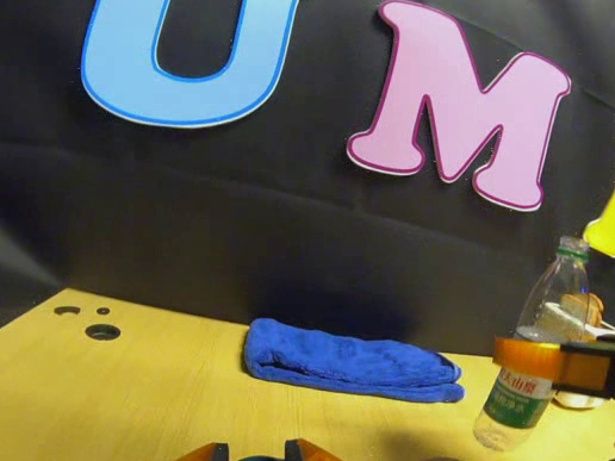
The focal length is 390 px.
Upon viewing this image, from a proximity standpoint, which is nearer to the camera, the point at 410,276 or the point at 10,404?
the point at 10,404

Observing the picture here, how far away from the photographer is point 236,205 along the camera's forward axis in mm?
540

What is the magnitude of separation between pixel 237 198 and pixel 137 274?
223mm

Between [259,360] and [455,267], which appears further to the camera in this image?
[455,267]

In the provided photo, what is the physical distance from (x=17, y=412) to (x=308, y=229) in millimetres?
466

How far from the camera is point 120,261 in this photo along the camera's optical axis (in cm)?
56.2

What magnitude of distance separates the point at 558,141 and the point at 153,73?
648 millimetres

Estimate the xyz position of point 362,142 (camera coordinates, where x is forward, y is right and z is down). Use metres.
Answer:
(0.518, 0.079, -0.140)

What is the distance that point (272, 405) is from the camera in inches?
16.42

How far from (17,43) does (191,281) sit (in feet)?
1.786

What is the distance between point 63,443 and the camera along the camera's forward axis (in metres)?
0.246

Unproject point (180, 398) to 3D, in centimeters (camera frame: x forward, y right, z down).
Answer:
(38.7, -14.5, 22.2)

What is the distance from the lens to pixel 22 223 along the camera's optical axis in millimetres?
511

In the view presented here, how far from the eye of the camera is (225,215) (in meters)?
0.544

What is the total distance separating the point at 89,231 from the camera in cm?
53.5

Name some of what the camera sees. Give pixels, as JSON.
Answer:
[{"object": "water bottle", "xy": [520, 404]}]

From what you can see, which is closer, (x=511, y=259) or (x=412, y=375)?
(x=412, y=375)

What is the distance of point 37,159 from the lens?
47.5cm
